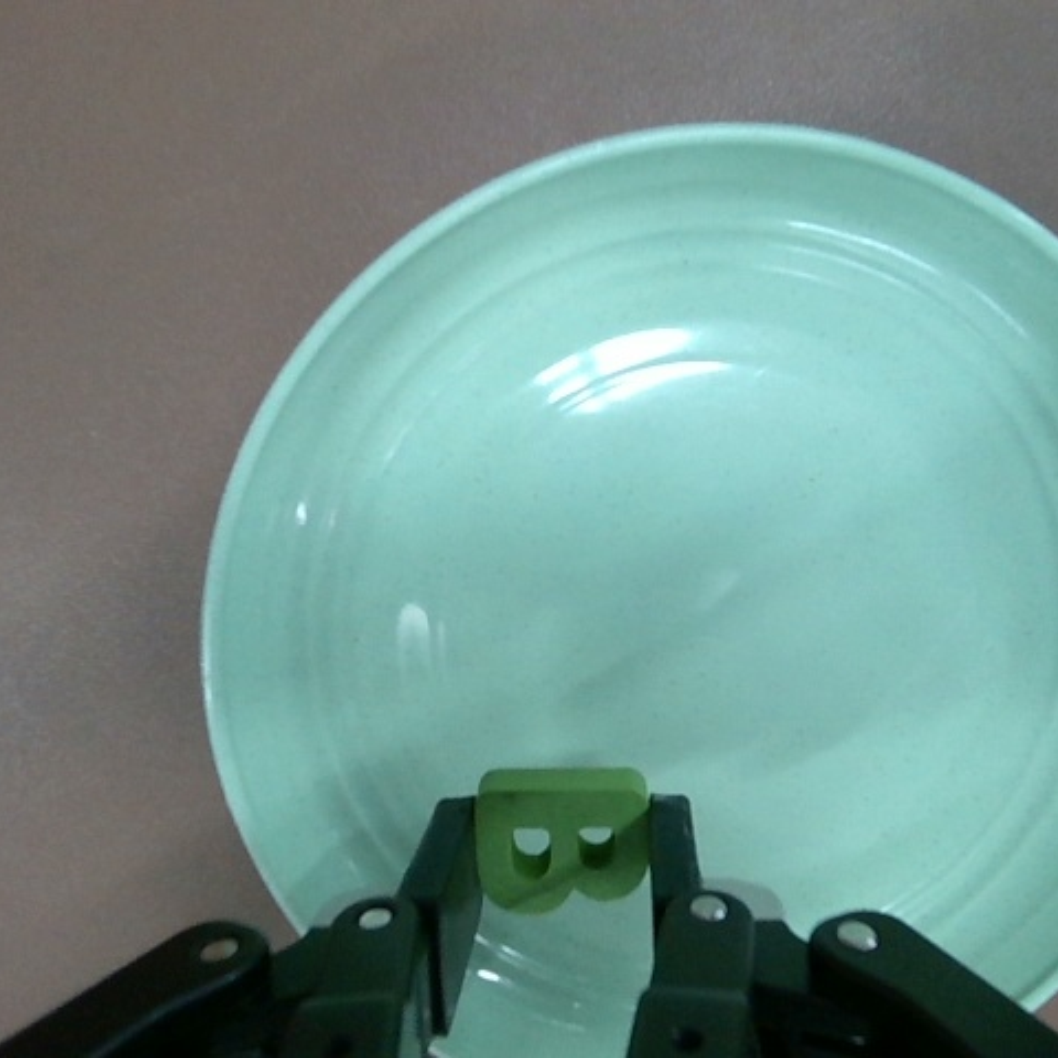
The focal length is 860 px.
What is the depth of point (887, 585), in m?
0.184
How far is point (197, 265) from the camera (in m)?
0.171
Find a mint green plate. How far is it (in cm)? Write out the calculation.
Location: (728, 461)
Edge pixels: (696, 814), (771, 126)
Size in the image = √((771 − 696)² + (814 − 126)²) = 692 px
Real size ≈ 14.0 cm
Depth = focal length × real size ÷ size in the image = 860 × 14.0 ÷ 692 = 17.4 cm
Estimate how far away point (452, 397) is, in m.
0.172
